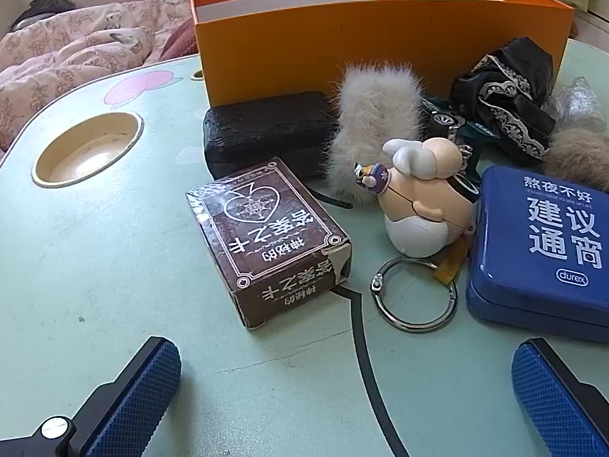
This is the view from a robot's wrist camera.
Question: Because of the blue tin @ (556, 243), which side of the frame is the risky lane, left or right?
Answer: right

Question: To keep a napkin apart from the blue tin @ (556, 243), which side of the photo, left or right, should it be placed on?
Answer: left

